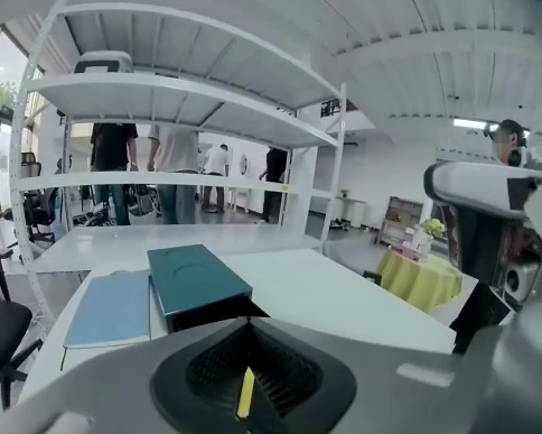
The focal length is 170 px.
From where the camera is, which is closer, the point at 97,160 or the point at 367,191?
the point at 97,160

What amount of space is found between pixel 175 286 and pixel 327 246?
0.682 metres

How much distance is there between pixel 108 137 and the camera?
112.6 cm

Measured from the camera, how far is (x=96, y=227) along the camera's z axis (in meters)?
0.835

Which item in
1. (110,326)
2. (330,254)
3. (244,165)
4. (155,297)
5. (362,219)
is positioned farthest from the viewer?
(362,219)

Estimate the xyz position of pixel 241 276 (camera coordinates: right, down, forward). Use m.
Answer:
(-0.080, 0.164, 0.444)

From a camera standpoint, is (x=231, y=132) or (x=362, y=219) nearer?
(x=231, y=132)

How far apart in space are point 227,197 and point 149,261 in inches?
172.25

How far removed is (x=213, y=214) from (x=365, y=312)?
340.5 cm

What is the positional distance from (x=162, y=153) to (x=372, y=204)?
505.2cm

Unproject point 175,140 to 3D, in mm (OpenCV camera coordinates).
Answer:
(-753, -643, 1207)

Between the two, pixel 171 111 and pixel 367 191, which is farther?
pixel 367 191

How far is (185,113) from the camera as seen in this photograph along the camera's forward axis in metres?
0.933

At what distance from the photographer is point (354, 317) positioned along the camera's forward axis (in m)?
0.338

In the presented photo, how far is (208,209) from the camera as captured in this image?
3.700 meters

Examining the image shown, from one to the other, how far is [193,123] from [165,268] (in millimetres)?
1213

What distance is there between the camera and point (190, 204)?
54.03 inches

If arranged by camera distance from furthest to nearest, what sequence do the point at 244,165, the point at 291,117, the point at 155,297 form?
the point at 244,165, the point at 291,117, the point at 155,297

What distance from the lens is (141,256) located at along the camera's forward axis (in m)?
0.630

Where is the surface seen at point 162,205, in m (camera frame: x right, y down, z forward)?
(-0.955, -0.122, 1.336)

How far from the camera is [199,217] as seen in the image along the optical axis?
307.6 centimetres

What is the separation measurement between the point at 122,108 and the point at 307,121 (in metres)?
1.645

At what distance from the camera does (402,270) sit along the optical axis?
99.1cm
